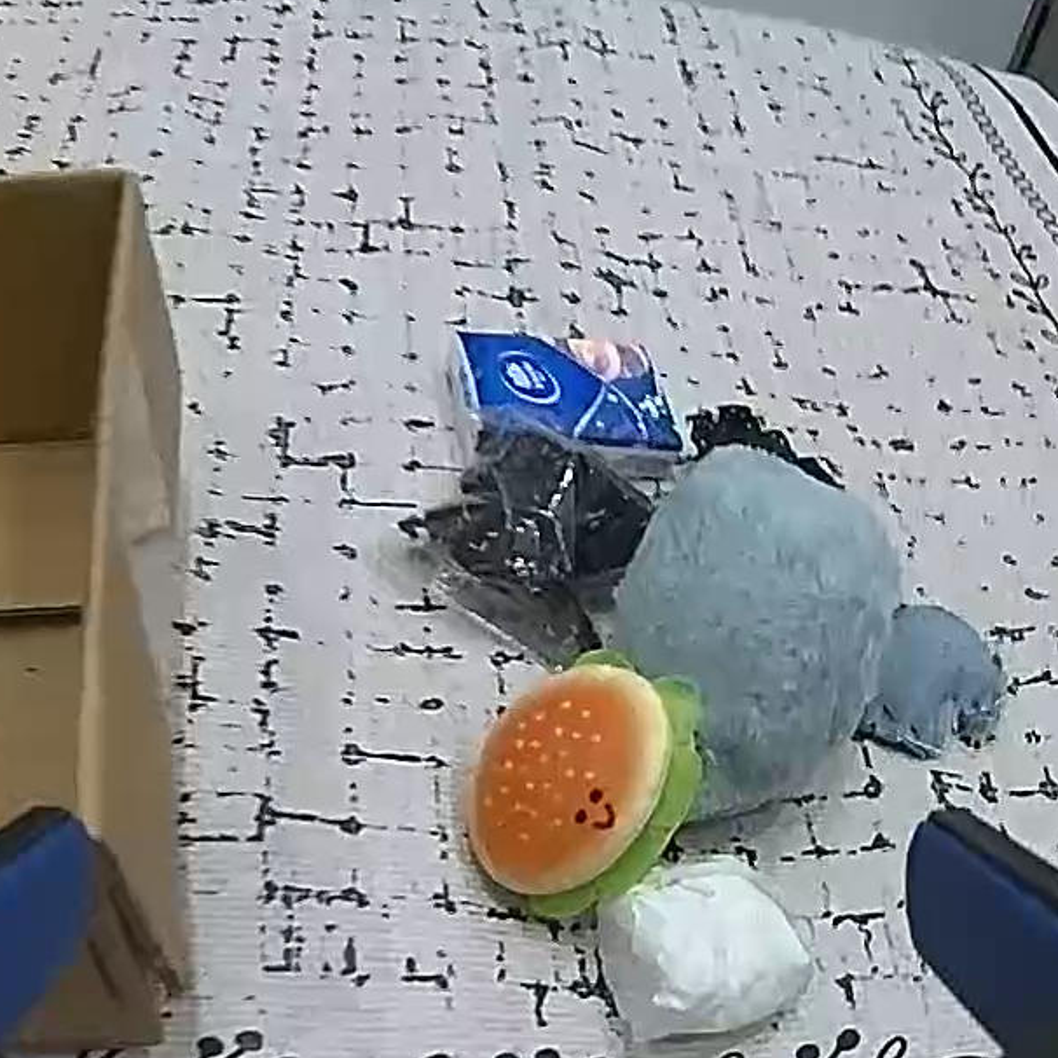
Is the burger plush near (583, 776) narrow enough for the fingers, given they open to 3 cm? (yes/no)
No.
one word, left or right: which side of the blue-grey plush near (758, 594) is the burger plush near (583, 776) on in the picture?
Left.
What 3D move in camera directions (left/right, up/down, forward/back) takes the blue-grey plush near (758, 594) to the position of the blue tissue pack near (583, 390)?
Left 3.5 cm, up 6.1 cm, forward 11.7 cm.
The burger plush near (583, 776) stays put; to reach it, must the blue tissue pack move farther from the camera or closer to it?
Closer.
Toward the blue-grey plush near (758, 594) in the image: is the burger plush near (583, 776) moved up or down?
Up.
